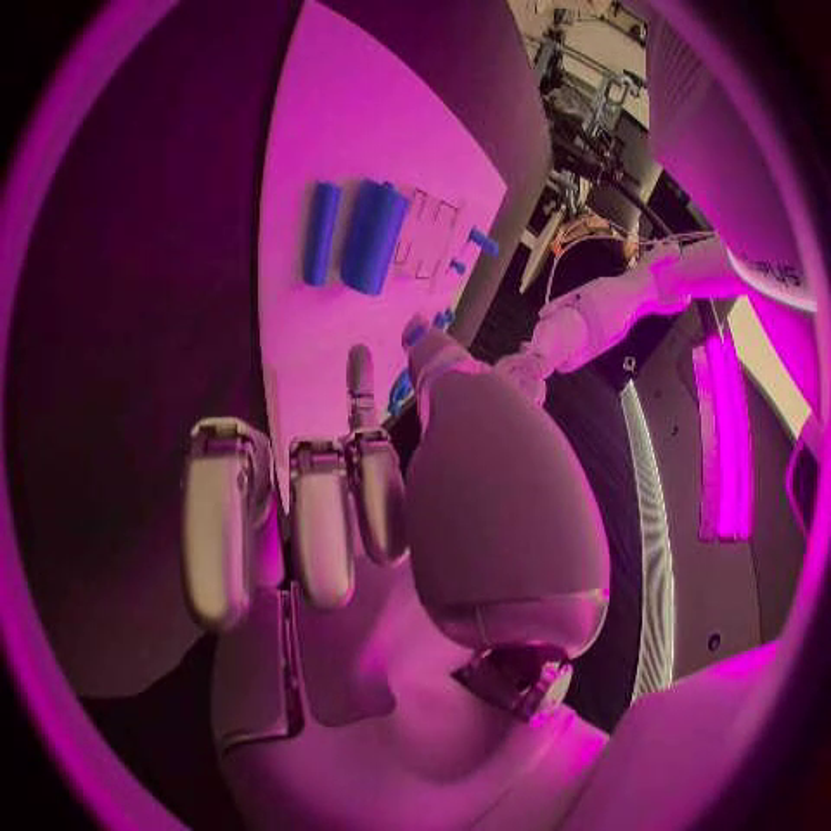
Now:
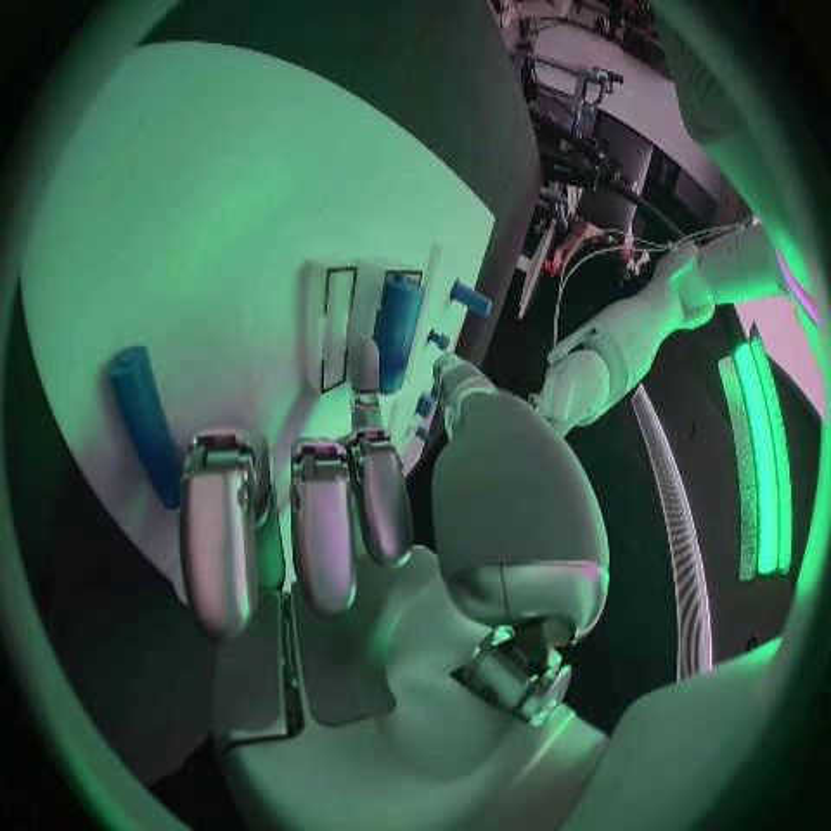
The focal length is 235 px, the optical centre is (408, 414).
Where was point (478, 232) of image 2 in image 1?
[492, 194]
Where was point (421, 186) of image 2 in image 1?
[462, 152]
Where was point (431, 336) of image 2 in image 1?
[453, 263]
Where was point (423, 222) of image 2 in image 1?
[459, 176]
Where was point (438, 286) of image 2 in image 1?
[461, 225]
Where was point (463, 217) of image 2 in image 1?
[484, 180]
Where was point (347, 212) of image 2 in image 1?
[424, 157]
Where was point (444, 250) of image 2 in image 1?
[468, 199]
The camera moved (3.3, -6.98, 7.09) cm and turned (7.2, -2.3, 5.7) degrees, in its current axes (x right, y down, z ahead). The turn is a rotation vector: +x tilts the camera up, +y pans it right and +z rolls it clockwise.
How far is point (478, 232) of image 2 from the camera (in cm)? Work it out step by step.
Match in image 1: (492, 194)
Lens distortion: too large to triangulate
Depth ≈ 23.6 cm
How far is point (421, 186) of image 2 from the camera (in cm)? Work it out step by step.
Match in image 1: (462, 152)
Lens distortion: too large to triangulate
Depth ≈ 12.6 cm
